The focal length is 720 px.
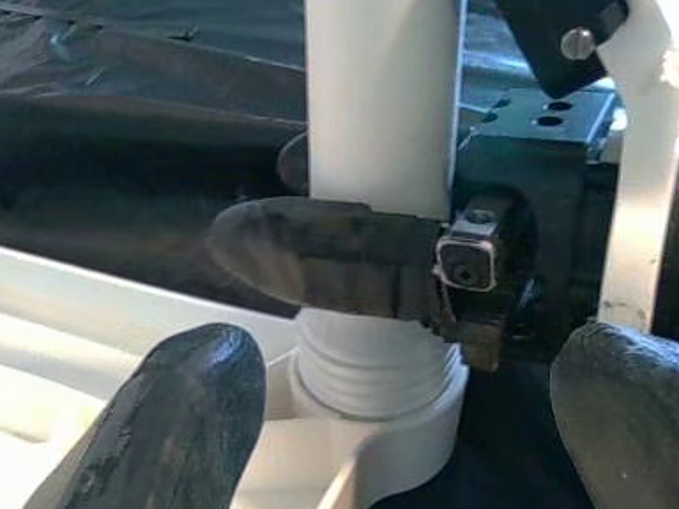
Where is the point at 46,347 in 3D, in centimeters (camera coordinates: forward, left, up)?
(25.3, 10.2, -3.3)

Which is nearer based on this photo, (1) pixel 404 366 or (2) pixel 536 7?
(2) pixel 536 7

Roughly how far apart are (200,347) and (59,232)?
0.866 feet

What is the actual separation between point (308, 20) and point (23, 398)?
146 millimetres

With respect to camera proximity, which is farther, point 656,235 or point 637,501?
point 656,235

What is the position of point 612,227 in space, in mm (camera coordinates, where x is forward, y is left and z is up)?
(142, -54, 5)

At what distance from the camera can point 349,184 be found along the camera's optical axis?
169 millimetres

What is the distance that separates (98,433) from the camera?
0.235 ft

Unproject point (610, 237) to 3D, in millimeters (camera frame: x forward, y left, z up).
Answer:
(143, -54, 3)

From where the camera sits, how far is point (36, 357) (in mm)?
250

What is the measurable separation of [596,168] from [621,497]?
8.5 cm

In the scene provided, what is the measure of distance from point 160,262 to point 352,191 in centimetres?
15.6

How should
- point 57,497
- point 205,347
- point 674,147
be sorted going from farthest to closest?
point 674,147
point 205,347
point 57,497

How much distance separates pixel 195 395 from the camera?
0.247 ft

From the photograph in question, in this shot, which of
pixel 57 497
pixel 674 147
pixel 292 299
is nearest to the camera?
pixel 57 497

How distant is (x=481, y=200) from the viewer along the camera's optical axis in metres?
0.155

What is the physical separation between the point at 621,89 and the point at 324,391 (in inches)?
4.30

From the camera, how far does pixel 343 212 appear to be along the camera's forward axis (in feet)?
0.540

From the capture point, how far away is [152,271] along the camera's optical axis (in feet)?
0.983

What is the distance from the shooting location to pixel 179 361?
82mm

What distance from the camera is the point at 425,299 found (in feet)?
0.518

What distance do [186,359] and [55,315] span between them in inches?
7.85

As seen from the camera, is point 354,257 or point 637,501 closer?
point 637,501
